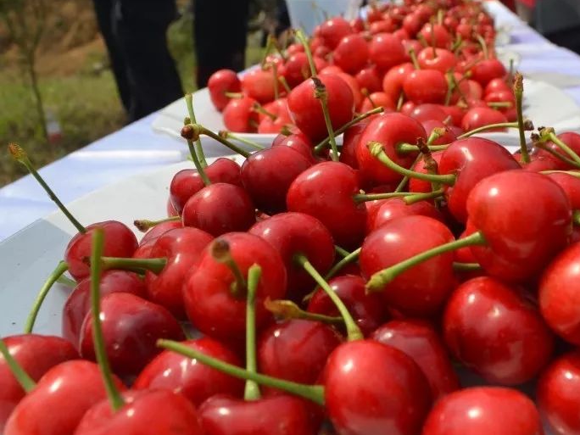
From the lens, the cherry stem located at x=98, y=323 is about 19.0 cm away.
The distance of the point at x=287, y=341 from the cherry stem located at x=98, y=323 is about 3.8 cm.
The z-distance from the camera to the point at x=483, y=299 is 19.9 cm.
